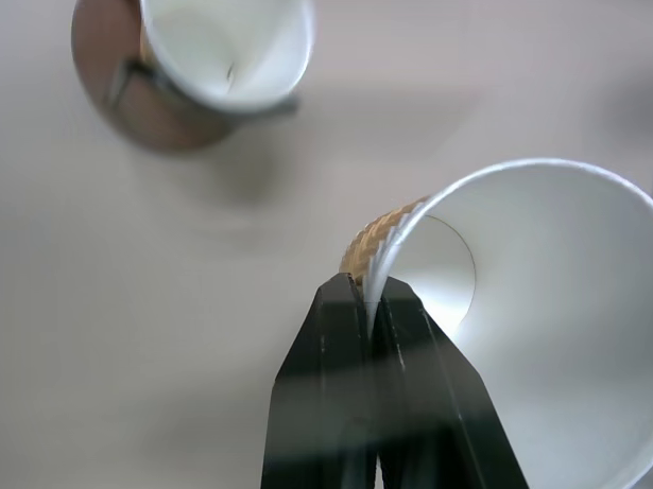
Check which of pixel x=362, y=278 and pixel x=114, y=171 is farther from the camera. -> pixel x=114, y=171
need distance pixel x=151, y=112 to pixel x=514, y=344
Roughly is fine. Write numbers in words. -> twenty-two centimetres
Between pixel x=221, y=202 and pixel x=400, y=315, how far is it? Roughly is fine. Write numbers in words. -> twenty-three centimetres
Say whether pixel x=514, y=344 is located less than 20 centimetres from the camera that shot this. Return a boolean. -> true
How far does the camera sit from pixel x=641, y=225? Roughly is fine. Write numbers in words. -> eight centimetres
